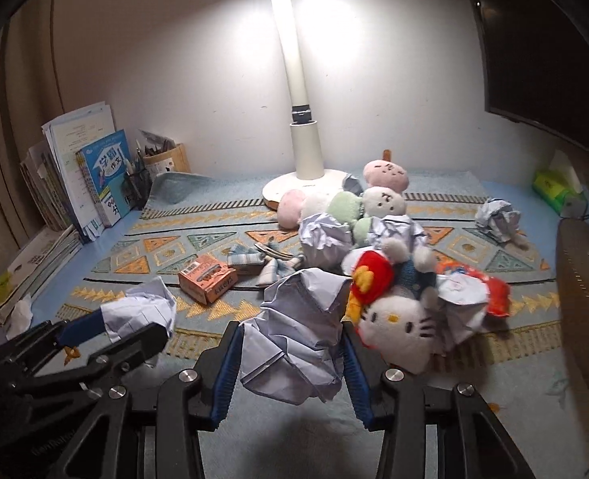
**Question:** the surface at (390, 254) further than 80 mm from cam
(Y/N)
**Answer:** Y

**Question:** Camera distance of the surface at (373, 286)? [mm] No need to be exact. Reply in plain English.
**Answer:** The surface at (373, 286) sits 157 mm from the camera.

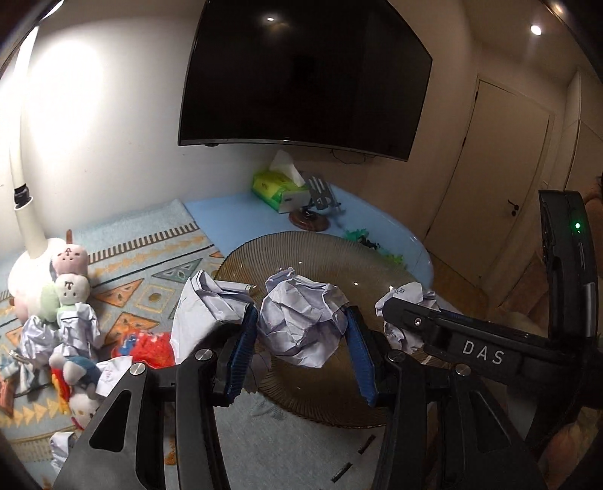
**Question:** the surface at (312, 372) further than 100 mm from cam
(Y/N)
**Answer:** Y

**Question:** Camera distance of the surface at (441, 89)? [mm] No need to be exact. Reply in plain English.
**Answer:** The surface at (441, 89) sits 922 mm from the camera.

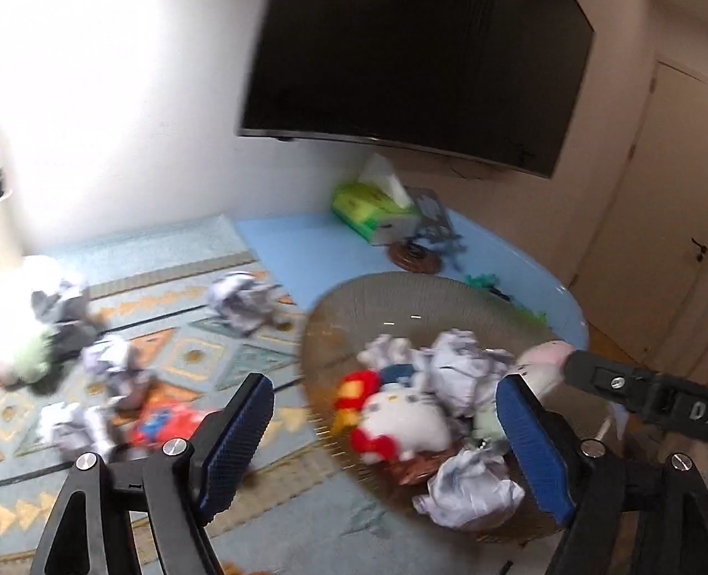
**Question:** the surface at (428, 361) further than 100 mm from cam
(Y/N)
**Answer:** Y

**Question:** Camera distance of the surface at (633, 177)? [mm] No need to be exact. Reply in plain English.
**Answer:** The surface at (633, 177) sits 1583 mm from the camera.

